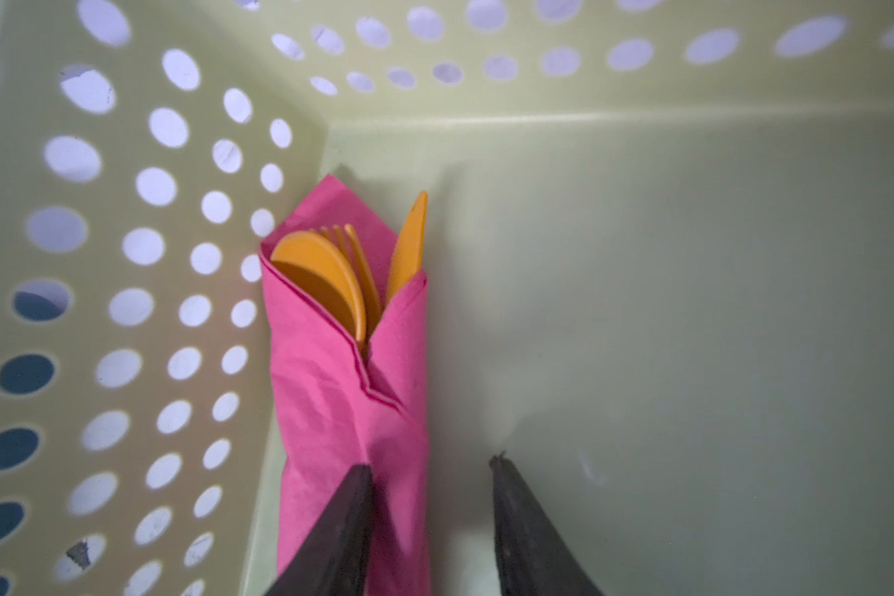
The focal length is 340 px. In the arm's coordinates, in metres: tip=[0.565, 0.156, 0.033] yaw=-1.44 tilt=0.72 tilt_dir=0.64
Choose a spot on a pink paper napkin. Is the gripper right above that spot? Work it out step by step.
Pink paper napkin: pixel (349, 406)
Spot straight below the gripper: (424, 479)
Gap right in the image ≈ -0.019 m
Gap up in the image ≈ 0.019 m
Image right, in the arm's axes = (cos(yaw), sin(yaw)) = (cos(-1.44), sin(-1.44)) = (0.130, -0.991)
Image up, in the arm's axes = (-sin(yaw), cos(yaw)) = (0.991, 0.130)
Move = gap right × image right + gap up × image up = -0.019 × (0.130, -0.991) + 0.019 × (0.991, 0.130) = (0.016, 0.021) m
New position = tip + move = (0.565, 0.156) + (0.016, 0.021) = (0.581, 0.177) m
Distance to move = √(0.016² + 0.021²) = 0.026 m
Lined up (within 0.02 m)? 0.026 ≥ 0.02, so no
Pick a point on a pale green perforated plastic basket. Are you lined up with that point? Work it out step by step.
Pale green perforated plastic basket: pixel (657, 158)
Spot straight below the gripper: (424, 479)
Gap right in the image ≈ 0.064 m
Gap up in the image ≈ 0.079 m
Image right, in the arm's axes = (cos(yaw), sin(yaw)) = (cos(-1.44), sin(-1.44)) = (0.130, -0.991)
Image up, in the arm's axes = (-sin(yaw), cos(yaw)) = (0.991, 0.130)
Move = gap right × image right + gap up × image up = 0.064 × (0.130, -0.991) + 0.079 × (0.991, 0.130) = (0.087, -0.053) m
New position = tip + move = (0.565, 0.156) + (0.087, -0.053) = (0.652, 0.103) m
Distance to move = √(0.087² + (-0.053)²) = 0.102 m
Lined up (within 0.02 m)? 0.102 ≥ 0.02, so no
